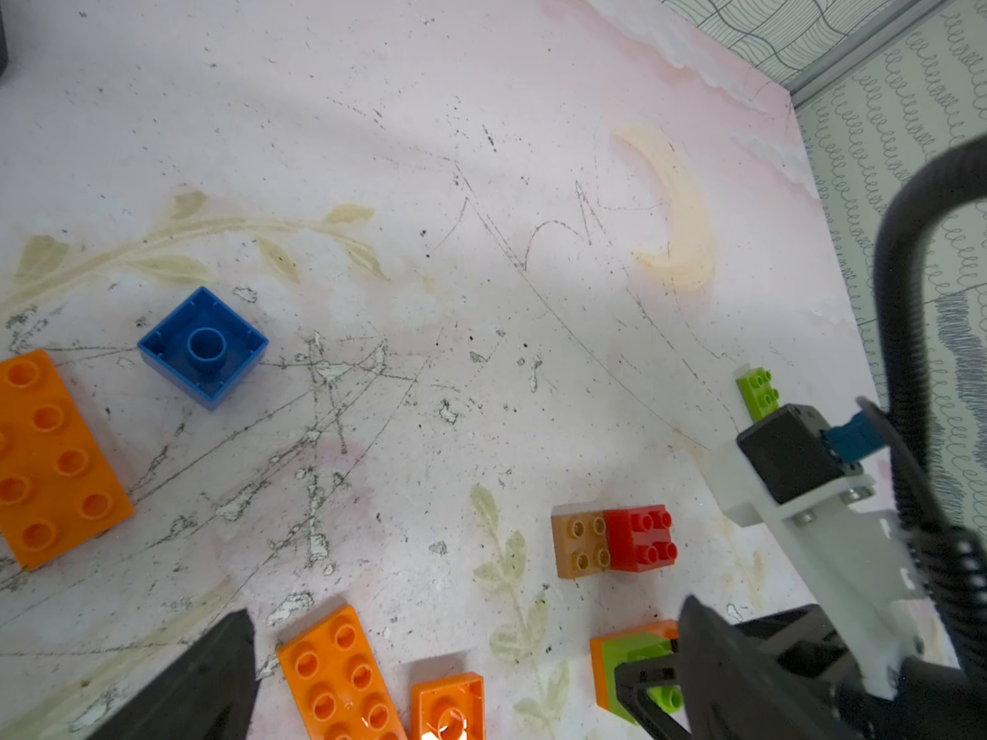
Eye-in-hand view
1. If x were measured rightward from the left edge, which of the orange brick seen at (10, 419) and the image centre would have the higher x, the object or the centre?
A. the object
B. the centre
B
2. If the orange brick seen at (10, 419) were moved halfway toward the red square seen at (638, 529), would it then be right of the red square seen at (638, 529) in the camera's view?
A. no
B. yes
A
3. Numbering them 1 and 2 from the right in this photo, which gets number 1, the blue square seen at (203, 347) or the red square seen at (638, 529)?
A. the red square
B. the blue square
A
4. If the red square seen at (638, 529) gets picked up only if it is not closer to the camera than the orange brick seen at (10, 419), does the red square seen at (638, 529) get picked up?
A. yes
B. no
A
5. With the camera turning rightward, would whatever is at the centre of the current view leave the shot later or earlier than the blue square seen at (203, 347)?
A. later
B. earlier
A
